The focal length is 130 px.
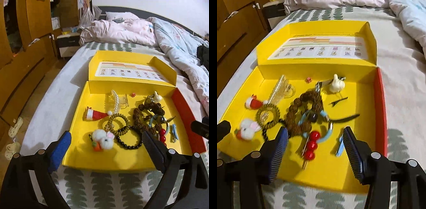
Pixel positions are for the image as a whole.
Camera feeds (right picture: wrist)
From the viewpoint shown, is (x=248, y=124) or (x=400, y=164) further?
(x=248, y=124)

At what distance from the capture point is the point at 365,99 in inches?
11.44

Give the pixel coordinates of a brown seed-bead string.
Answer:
[305,107]

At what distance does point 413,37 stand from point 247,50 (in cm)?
136.1

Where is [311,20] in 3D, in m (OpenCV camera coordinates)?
(-0.049, -0.433, 0.584)

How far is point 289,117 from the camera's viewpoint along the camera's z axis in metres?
0.259

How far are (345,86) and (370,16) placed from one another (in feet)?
1.633

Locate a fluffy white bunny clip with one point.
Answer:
(248, 128)

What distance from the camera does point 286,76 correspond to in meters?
0.360

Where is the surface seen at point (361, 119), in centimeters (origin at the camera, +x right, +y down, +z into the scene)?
(8.1, 3.0, 26.1)

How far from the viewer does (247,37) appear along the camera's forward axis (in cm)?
104.2

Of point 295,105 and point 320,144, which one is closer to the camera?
point 320,144

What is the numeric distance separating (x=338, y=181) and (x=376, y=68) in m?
0.247

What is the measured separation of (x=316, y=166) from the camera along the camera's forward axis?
0.706ft

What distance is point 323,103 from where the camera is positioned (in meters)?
0.297

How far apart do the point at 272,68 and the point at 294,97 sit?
4.53 inches

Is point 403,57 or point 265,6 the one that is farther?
point 265,6

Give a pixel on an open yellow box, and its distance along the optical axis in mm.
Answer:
(360, 111), 272 mm

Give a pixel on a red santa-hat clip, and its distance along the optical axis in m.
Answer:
(254, 103), 0.303 m

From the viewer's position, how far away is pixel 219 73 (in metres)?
0.827

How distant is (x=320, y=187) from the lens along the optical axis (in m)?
0.193
